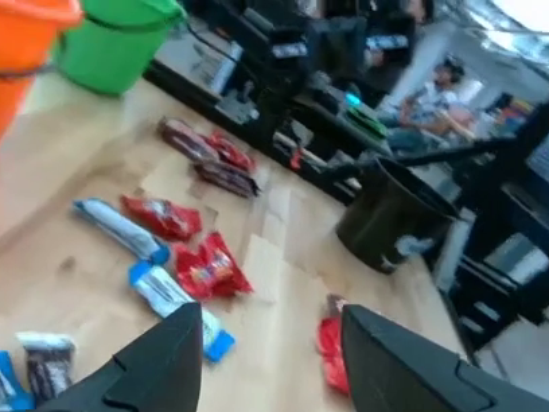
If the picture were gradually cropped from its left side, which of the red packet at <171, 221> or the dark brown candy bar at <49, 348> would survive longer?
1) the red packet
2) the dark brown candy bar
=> 1
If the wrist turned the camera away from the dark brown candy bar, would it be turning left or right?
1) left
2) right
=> 2
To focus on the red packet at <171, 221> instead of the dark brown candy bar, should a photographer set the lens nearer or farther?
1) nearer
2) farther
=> 2
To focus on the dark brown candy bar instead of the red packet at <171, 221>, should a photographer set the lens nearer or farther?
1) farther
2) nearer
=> 2
